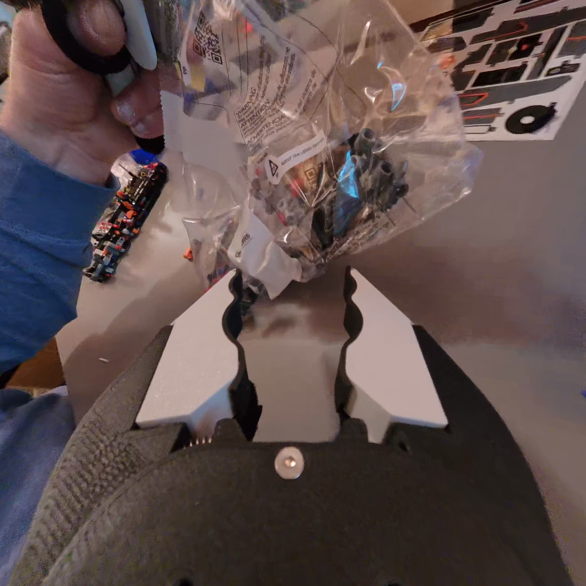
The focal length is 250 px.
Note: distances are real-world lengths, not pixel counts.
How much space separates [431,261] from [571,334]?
75mm

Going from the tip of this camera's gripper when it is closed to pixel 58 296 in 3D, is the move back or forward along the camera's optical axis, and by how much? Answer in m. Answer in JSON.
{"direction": "forward", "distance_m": 0.114}

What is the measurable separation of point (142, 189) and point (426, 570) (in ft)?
1.818

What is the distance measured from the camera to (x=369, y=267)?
18.6cm

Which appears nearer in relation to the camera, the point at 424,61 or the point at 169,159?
the point at 424,61

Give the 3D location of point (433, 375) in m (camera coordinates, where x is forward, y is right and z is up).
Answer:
(0.072, 0.042, -0.024)

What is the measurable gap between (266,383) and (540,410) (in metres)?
0.157

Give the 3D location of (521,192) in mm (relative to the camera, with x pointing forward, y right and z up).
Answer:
(153, 142, 63)

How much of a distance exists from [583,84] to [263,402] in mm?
304

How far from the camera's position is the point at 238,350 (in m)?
0.080

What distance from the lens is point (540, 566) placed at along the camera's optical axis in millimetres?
41

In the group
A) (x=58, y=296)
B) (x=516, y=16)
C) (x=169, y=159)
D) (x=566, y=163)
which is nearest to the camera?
(x=566, y=163)

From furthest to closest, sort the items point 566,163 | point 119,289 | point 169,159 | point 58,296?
1. point 169,159
2. point 119,289
3. point 58,296
4. point 566,163

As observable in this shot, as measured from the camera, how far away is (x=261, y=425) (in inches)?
7.09

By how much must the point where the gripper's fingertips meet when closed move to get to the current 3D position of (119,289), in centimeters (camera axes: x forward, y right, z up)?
(24.0, -27.7, -0.9)

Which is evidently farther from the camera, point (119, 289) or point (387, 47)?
point (119, 289)

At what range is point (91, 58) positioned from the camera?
0.481 feet

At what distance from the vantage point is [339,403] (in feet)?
0.499

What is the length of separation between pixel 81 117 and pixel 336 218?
0.706ft

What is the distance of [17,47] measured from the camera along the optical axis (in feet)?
0.502

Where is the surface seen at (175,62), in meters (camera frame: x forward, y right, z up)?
(0.141, -0.068, 0.132)

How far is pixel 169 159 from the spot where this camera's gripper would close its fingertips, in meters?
0.502

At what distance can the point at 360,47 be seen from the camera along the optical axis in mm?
93

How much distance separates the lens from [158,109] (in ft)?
0.640

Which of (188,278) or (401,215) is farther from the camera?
(188,278)

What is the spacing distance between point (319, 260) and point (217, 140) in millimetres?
92

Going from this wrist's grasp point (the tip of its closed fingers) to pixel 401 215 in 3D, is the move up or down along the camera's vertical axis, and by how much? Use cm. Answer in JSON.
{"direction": "up", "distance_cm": 2.2}
